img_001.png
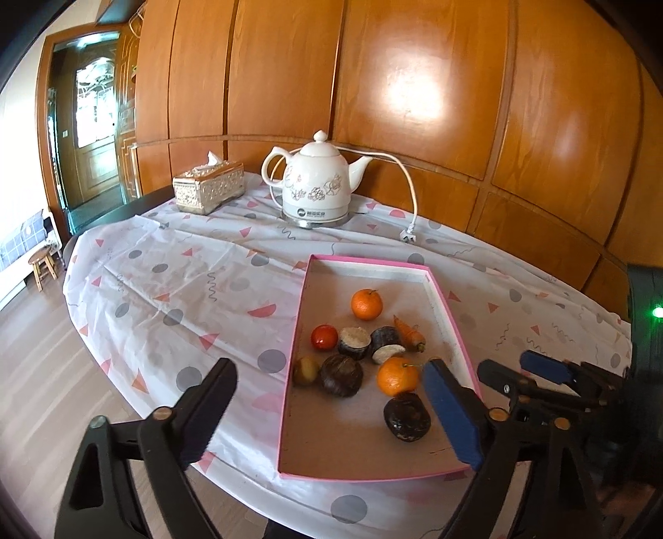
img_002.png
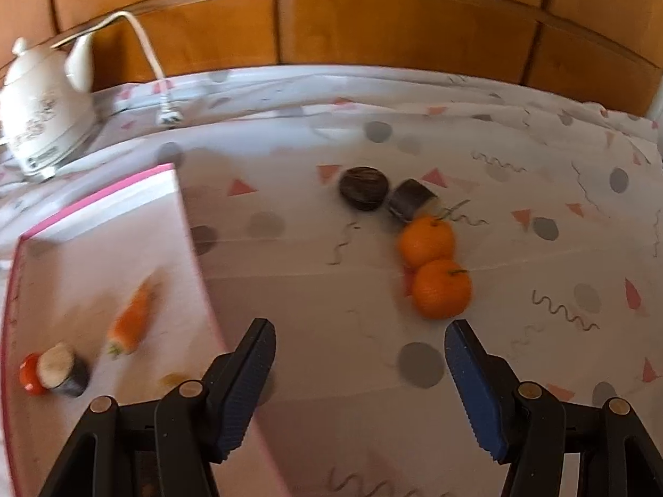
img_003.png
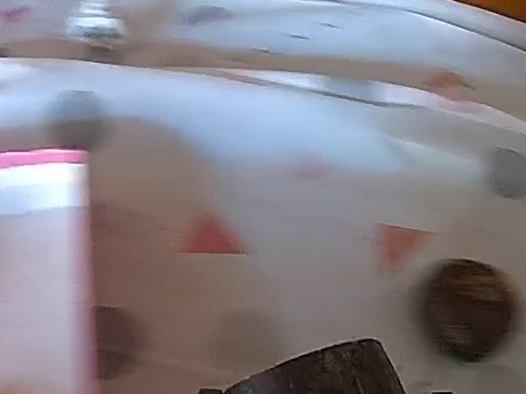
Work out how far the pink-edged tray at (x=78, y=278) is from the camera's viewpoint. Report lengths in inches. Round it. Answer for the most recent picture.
7 inches.
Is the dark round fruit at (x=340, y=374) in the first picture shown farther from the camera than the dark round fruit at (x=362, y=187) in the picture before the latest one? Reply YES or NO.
NO.
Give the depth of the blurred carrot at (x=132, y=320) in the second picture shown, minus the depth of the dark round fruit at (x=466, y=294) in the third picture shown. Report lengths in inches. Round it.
-2 inches.
